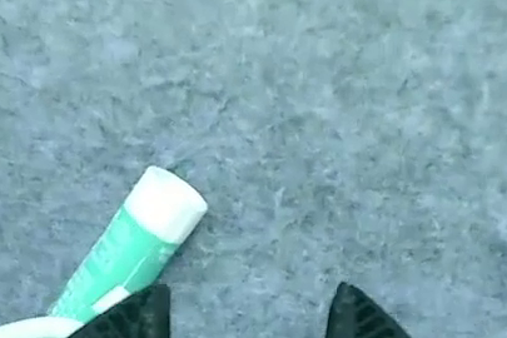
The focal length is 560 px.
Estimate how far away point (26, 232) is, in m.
0.175
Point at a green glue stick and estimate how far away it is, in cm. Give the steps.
Pixel: (162, 212)
Edge pixels: (80, 322), (183, 181)
Size in pixels = √((183 - 80)² + (322 - 181)²) = 175 px
Physical size ≈ 4.8 cm
Distance = focal length × physical size / size in pixels = 560 × 4.8 / 175 = 15.4 cm
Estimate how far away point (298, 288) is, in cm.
16.0
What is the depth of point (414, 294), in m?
0.154
